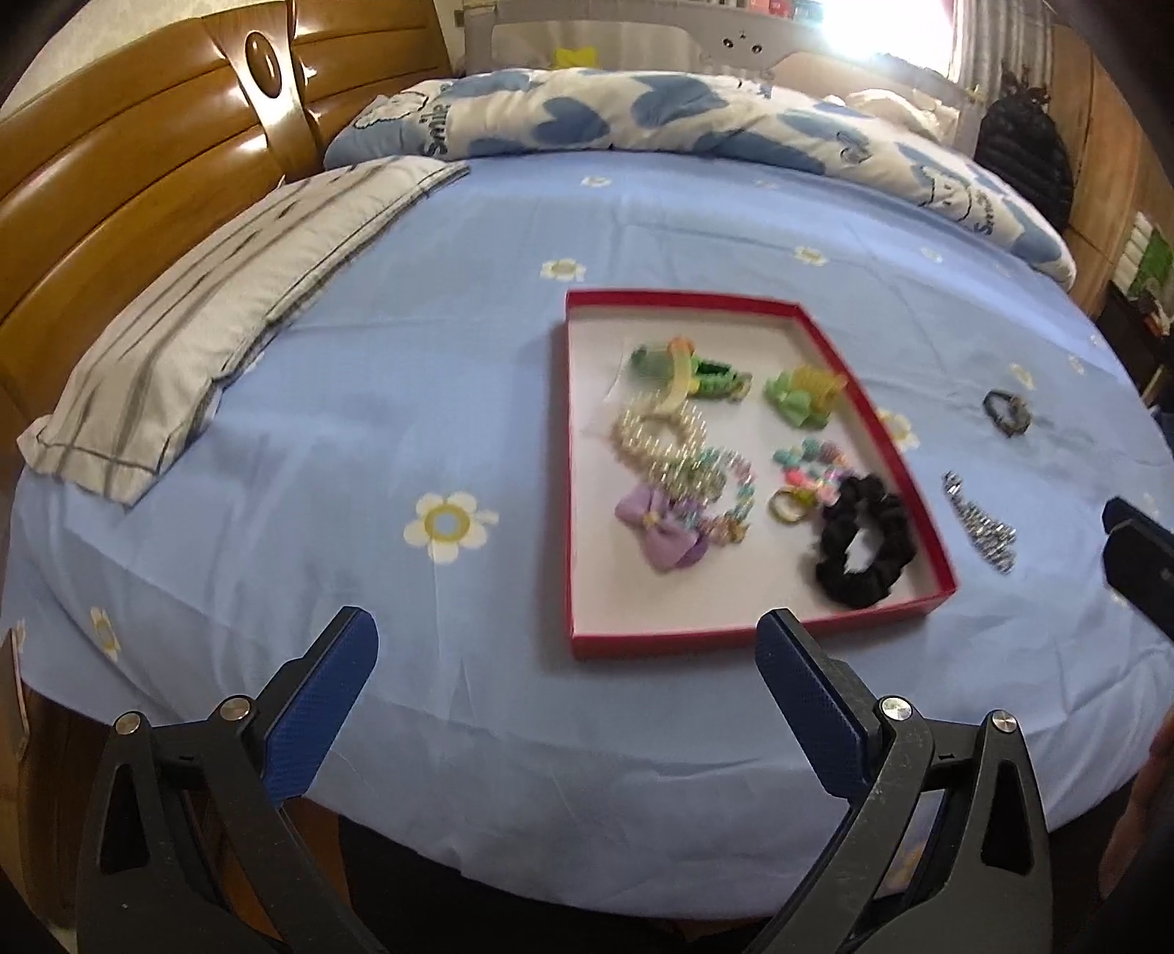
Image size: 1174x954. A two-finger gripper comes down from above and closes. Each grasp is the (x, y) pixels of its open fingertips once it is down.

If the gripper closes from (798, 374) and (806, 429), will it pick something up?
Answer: Yes

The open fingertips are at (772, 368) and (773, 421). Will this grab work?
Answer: No

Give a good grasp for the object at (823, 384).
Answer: [[763, 363], [842, 442]]

